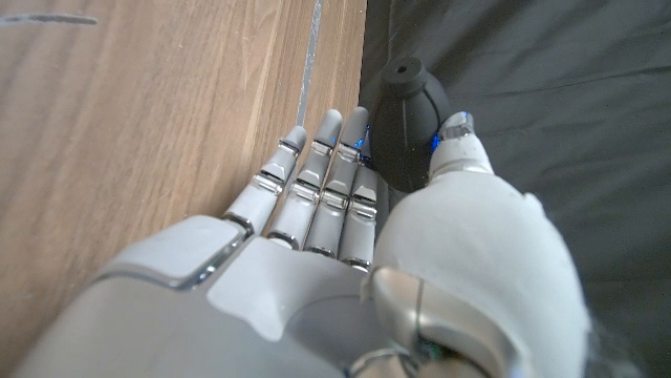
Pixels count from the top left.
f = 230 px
Give me the range from the camera to the surface at x=405, y=29. Use millimeters. Format: JSON -> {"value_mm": 616}
Of the two, the surface at x=280, y=45 and the surface at x=108, y=83, which is closest to the camera? Format: JSON -> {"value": "surface at x=108, y=83"}
Between the surface at x=164, y=135 and the surface at x=259, y=105, which is further from where the shot was taken? Format: JSON -> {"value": "surface at x=259, y=105"}
Could you estimate how far the surface at x=517, y=109 is from the camera? Use millimeters. Format: JSON -> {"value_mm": 500}
